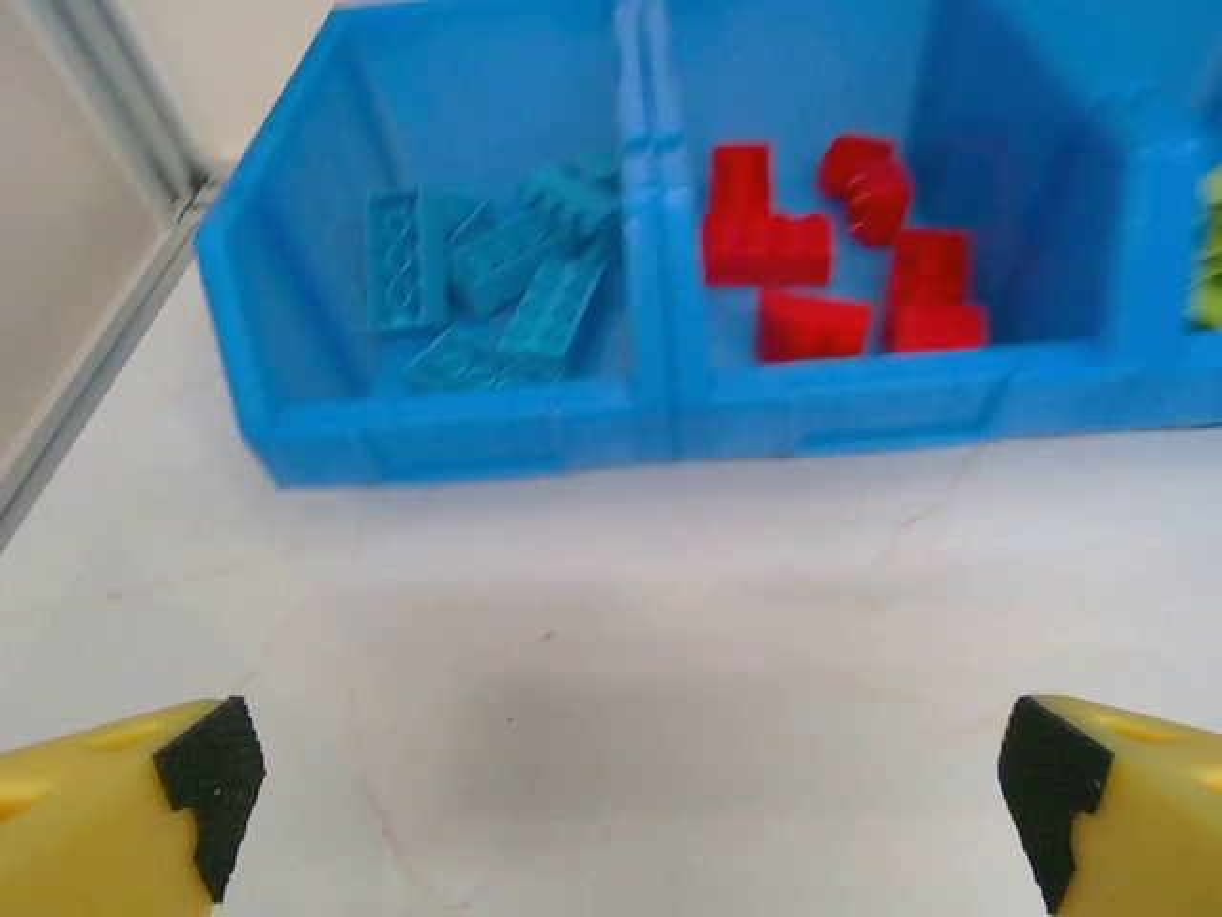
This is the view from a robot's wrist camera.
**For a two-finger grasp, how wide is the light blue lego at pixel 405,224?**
The light blue lego at pixel 405,224: about 3.6 cm.

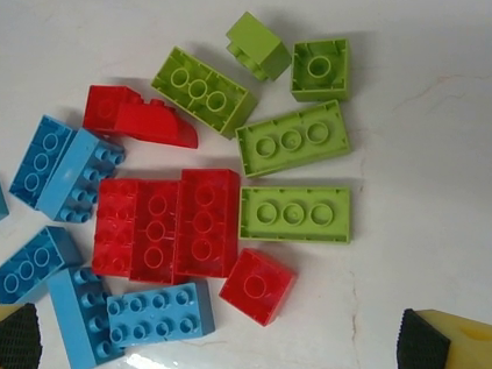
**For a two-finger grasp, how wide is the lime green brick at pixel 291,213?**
The lime green brick at pixel 291,213: about 3.1 cm.

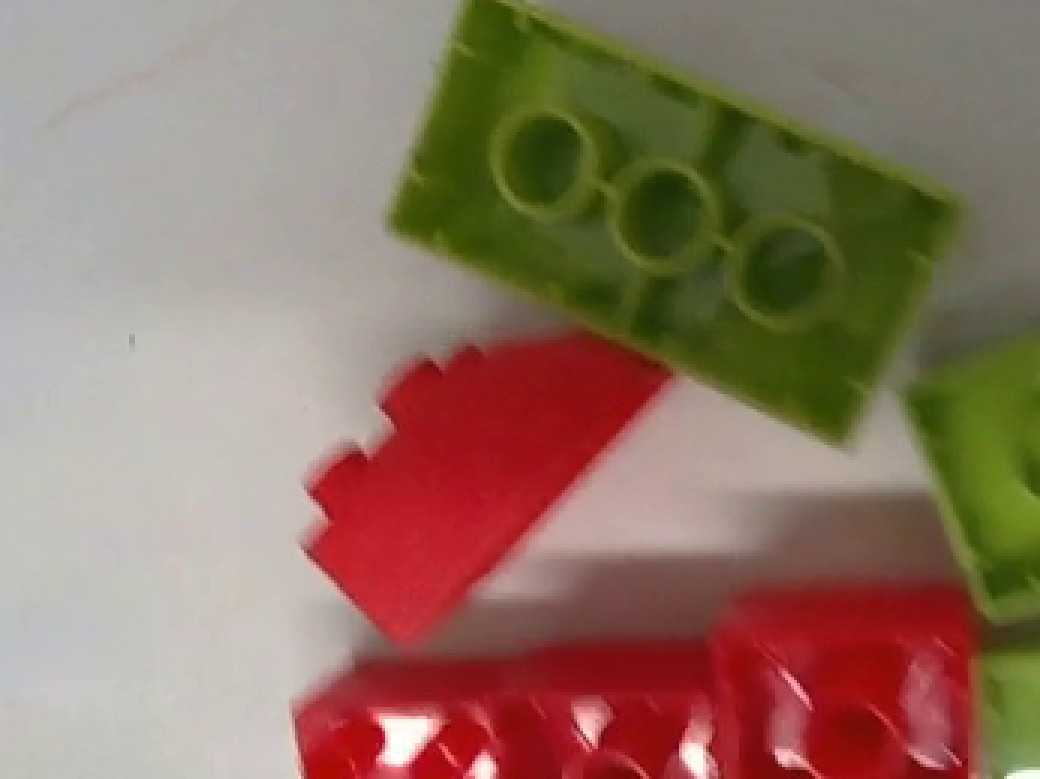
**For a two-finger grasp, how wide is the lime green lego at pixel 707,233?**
The lime green lego at pixel 707,233: about 3.1 cm.

